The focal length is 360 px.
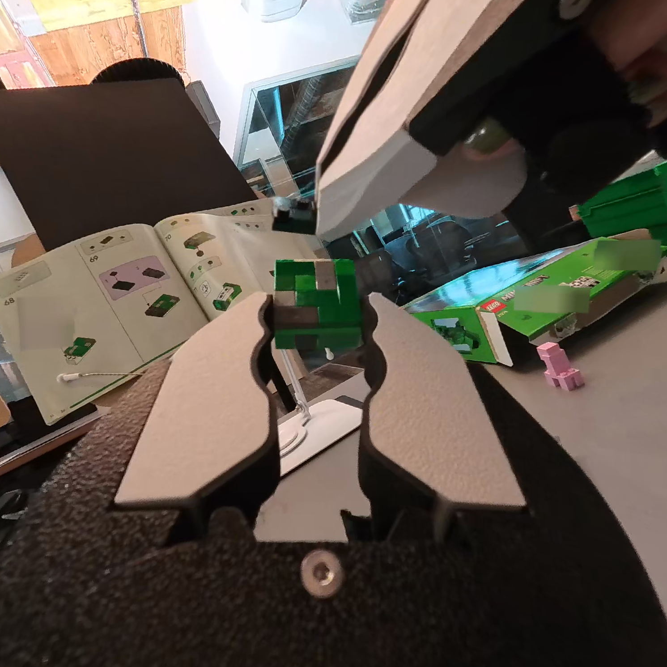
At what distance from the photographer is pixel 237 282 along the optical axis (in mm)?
416

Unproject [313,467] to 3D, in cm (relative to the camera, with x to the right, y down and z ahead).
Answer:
(-2.4, 14.4, 39.7)

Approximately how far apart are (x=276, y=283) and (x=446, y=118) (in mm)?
77

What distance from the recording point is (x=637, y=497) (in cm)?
20.4

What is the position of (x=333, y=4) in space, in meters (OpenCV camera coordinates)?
(-0.017, -2.628, 2.784)

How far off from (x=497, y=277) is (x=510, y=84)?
19.48 inches

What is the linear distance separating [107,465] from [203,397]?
22mm

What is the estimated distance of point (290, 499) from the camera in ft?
1.160

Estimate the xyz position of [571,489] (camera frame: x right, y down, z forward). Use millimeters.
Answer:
(42, 28, 68)

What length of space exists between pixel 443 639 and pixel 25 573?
0.059m

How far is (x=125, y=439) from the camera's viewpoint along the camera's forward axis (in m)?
0.071

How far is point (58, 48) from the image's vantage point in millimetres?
2703

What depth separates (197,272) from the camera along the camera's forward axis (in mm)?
426

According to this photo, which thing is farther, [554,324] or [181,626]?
[554,324]

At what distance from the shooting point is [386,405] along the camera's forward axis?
82mm

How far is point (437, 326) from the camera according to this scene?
1.690 ft

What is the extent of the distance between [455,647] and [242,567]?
28 mm

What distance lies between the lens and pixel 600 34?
8.2 centimetres

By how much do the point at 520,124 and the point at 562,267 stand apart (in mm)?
427
